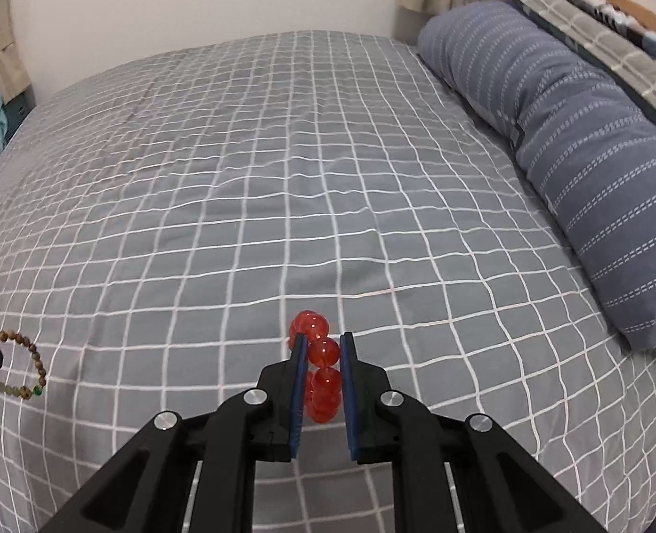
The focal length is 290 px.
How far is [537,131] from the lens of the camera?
0.32 m

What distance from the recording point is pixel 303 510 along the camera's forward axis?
147 millimetres

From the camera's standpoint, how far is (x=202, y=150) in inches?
15.69

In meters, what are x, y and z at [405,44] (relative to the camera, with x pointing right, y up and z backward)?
(0.247, 0.704, -0.699)

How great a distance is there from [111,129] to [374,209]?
61.1 centimetres

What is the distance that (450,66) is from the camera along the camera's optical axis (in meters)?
0.51

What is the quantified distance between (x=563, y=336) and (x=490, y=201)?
212 mm

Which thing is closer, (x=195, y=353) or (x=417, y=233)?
(x=195, y=353)

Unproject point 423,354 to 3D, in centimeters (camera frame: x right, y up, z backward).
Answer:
(7.8, -7.1, -21.9)

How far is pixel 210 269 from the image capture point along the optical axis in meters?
0.27

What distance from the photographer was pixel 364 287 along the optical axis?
0.849 ft

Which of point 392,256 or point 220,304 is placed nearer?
point 220,304

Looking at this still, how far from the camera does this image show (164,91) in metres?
0.55

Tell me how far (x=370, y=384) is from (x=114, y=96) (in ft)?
3.02

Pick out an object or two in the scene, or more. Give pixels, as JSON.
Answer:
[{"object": "wooden bracelet", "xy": [18, 365]}, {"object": "glossy red round-bead bracelet", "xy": [321, 379]}]

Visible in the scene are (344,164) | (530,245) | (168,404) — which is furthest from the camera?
(344,164)

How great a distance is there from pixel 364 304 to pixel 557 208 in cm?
31.7

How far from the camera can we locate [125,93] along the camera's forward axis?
545mm
